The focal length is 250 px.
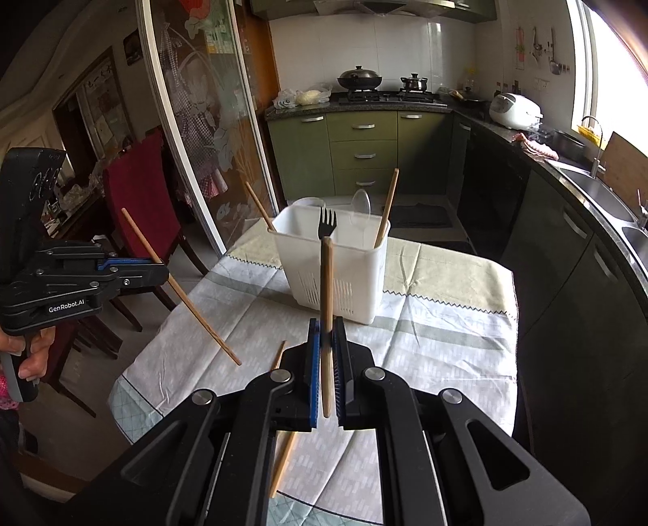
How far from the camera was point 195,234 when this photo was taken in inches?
76.81

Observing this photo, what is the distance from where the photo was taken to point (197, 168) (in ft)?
2.74

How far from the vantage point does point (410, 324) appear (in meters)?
0.35

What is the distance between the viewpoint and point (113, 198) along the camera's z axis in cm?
66.2

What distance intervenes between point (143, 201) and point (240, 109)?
2.403ft

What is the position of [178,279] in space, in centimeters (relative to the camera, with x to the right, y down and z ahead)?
(-101.1, 8.9, 155.9)

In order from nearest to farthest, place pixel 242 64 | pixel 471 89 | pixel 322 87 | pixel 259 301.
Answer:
pixel 259 301 → pixel 242 64 → pixel 471 89 → pixel 322 87

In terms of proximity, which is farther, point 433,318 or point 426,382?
point 433,318

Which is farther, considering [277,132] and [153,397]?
[277,132]

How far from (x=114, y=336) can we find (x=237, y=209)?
1.20 meters

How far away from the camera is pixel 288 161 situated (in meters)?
1.68

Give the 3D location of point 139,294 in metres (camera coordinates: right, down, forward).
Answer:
(-1.390, 0.210, 1.520)

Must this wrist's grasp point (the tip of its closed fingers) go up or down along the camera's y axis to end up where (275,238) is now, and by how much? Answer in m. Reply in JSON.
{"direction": "up", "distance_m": 0.072}

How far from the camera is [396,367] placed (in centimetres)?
31.2

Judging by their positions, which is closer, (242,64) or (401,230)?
(242,64)

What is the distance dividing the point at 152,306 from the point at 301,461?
1654mm

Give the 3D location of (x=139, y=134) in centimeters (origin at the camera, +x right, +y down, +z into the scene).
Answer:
(-204.1, -149.4, 193.9)

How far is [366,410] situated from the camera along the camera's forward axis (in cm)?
7.0

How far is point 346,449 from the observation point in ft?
0.80

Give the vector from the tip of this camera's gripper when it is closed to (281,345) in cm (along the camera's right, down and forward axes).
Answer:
(-6.2, 8.2, 23.2)

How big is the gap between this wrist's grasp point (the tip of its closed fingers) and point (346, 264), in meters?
0.16

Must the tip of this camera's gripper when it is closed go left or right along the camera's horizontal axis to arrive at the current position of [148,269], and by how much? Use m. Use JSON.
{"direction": "left", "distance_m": 0.134}

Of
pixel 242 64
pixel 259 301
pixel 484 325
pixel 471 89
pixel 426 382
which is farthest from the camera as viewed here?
pixel 471 89

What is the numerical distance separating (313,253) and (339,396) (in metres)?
0.23

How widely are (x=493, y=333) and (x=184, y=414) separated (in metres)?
0.41

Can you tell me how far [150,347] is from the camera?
37.5 centimetres

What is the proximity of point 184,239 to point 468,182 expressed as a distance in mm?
1747
